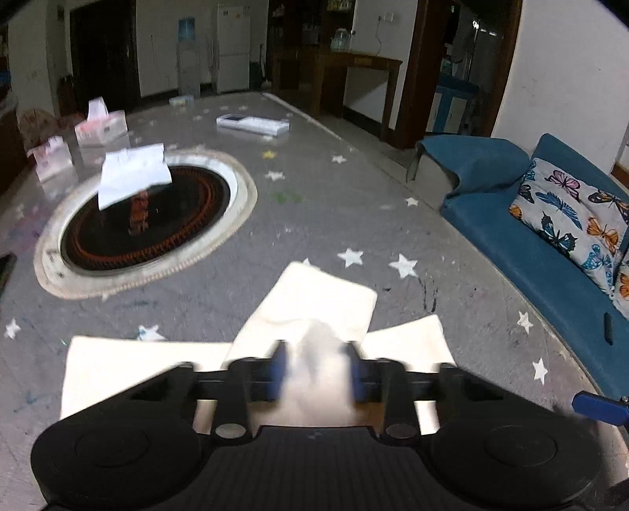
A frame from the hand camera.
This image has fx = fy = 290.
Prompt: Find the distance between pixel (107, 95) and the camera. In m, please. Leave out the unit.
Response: 2.80

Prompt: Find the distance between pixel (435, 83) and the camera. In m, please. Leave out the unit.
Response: 1.91

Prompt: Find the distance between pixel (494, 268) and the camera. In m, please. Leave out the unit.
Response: 0.28

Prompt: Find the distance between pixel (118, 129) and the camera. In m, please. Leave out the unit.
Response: 0.49

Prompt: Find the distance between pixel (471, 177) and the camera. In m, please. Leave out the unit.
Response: 0.96

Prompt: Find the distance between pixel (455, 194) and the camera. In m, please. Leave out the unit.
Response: 0.99

